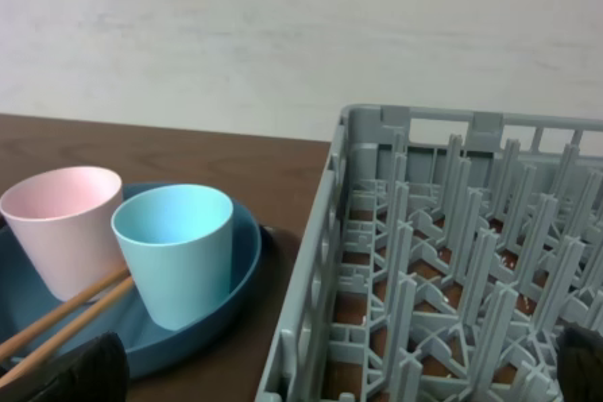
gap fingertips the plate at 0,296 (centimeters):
31.8
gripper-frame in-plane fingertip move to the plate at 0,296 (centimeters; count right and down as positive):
(-23.7, 11.3)
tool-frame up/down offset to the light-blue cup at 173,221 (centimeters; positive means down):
6.8
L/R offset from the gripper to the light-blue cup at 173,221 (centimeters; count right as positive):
-11.6
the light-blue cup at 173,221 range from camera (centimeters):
31.4
